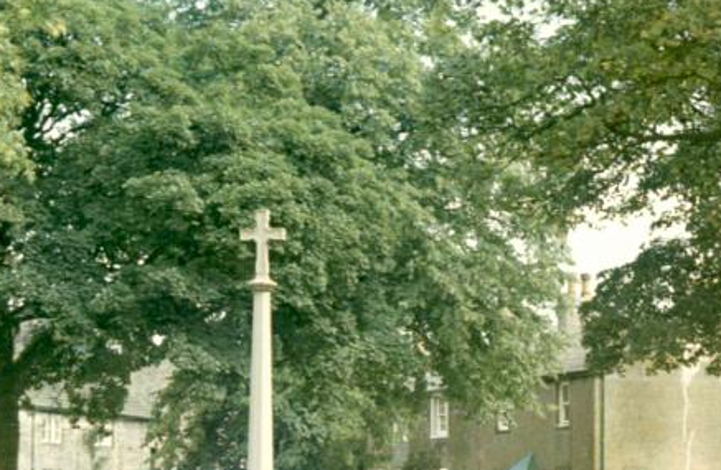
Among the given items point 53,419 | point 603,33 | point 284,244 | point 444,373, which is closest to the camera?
point 603,33

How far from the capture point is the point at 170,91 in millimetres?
33141

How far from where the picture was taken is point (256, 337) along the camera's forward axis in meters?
26.3

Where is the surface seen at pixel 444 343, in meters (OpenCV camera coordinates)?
(1.83, 2.36, 37.12)

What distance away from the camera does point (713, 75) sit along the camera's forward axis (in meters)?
19.7

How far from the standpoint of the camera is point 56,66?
33112 mm

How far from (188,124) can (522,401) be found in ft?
41.0

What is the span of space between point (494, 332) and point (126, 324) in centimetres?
960

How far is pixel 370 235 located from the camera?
3333 cm

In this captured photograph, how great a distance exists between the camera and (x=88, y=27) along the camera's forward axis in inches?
1319

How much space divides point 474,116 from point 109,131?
12.6 meters

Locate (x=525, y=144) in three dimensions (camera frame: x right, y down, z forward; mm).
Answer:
(2099, -1153, 21815)

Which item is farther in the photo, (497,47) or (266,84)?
(266,84)

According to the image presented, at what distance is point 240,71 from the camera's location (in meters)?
35.0

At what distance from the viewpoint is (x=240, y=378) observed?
1333 inches

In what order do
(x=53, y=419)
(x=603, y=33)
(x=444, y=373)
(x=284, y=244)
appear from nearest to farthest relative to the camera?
(x=603, y=33)
(x=284, y=244)
(x=444, y=373)
(x=53, y=419)

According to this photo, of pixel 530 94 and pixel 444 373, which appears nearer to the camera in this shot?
pixel 530 94

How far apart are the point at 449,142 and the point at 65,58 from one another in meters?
8.13

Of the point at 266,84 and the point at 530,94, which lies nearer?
the point at 530,94

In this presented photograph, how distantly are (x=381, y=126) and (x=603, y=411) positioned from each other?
21834mm

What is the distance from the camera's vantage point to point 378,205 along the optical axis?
3354cm

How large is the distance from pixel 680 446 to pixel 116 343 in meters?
27.5

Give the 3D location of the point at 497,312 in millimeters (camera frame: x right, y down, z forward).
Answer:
(3056, 1730, 38159)
